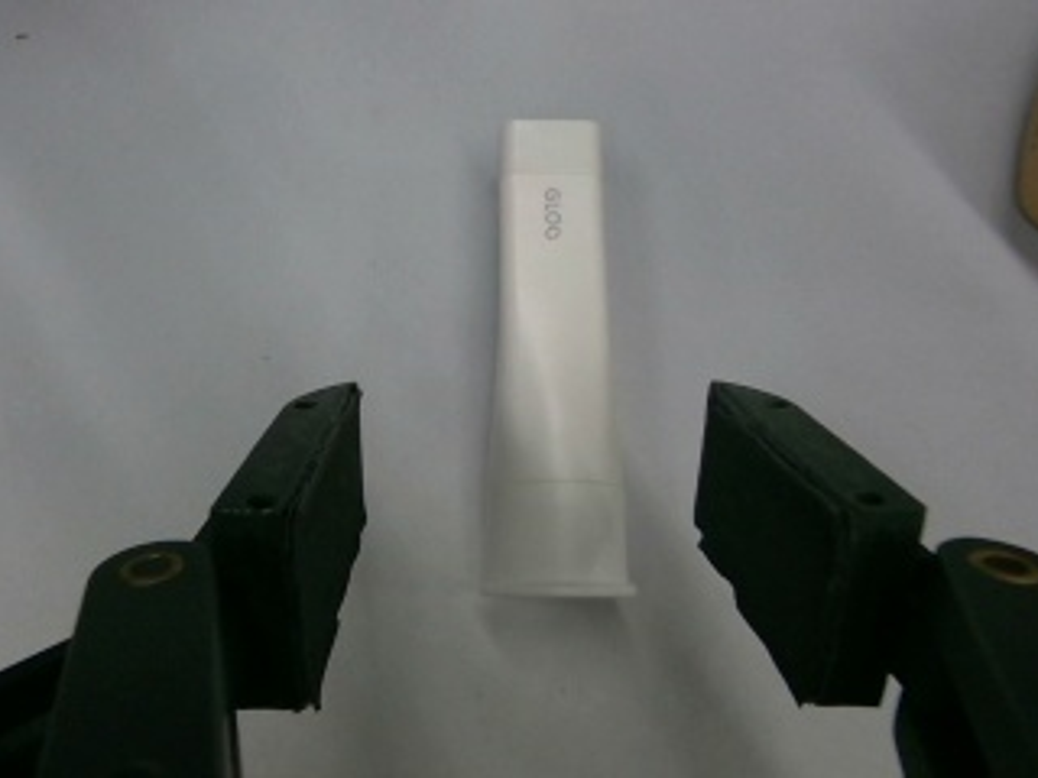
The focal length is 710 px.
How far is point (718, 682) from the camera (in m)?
0.130
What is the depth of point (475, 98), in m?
0.158
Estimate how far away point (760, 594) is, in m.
0.084
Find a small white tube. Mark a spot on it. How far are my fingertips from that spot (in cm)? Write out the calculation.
Where the fingertips would meet: at (528, 429), depth ≈ 11.2 cm
Small white tube: at (556, 361), depth ≈ 12.2 cm
Ahead = object depth − fingertip depth = 12.2 − 11.2 = 1.0 cm
Right of the fingertips ≈ 0.6 cm
Down from the fingertips ≈ -1.1 cm
Distance = √(ahead² + right² + down²) = √(1.0² + 0.6² + (-1.1)²) = 1.6 cm
